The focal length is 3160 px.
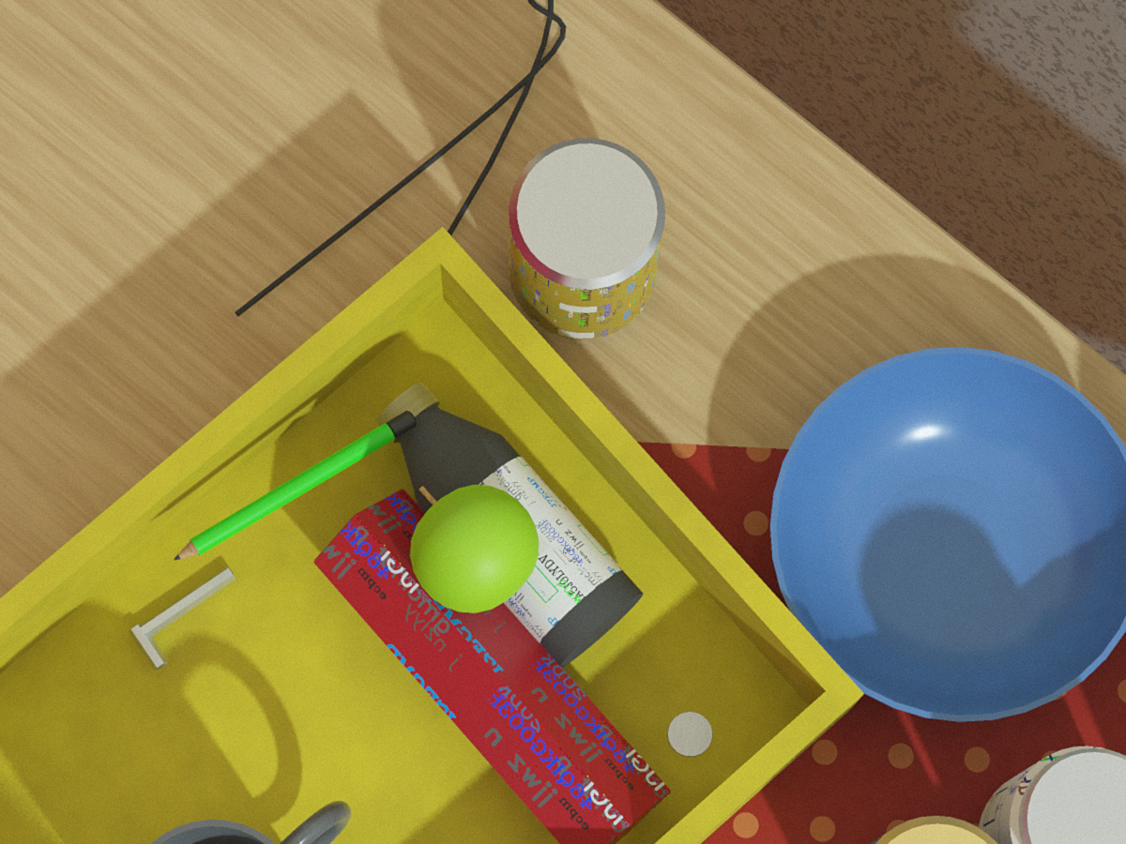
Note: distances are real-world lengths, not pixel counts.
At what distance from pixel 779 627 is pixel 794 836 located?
11.9cm

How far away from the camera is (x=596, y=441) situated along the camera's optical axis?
4.951ft

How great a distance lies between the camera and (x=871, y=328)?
1.589 m

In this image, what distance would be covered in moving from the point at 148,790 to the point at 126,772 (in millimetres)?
14

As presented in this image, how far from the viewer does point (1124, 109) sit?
6.147 feet

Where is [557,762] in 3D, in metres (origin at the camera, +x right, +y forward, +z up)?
(-0.002, 1.482, -0.160)

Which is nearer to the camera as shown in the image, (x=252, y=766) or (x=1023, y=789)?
(x=1023, y=789)

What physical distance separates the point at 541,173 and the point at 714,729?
0.937 feet

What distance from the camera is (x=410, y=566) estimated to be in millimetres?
1499

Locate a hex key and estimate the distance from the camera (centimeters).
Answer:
[174,613], 154.4 centimeters

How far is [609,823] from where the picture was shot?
1.477m

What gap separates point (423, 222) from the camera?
5.240 feet

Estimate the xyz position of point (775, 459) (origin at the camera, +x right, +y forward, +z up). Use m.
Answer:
(0.106, 1.574, -0.018)

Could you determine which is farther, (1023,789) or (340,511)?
(340,511)

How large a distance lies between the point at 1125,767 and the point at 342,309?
453 mm

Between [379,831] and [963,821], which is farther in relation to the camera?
[379,831]

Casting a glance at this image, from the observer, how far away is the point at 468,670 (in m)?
1.492

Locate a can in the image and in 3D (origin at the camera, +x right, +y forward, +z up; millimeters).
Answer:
(585,237), at (10, 1483, 87)

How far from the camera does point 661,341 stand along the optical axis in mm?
1586
